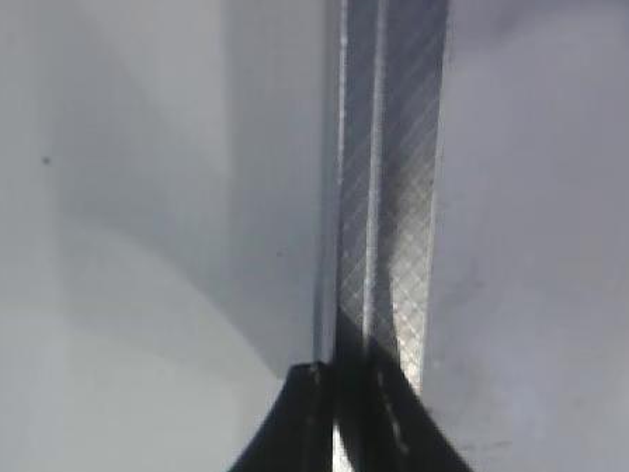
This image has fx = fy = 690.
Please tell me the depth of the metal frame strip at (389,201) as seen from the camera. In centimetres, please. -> 12.2 cm
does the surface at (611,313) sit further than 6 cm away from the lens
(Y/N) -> Y
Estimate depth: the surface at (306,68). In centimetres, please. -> 10.8 cm
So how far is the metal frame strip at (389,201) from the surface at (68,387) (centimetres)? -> 6.6 cm
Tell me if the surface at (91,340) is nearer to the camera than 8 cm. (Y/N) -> N
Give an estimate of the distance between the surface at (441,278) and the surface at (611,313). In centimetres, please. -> 3.9 cm
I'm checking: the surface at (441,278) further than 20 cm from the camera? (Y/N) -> N
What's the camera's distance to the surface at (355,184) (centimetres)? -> 11.8 cm
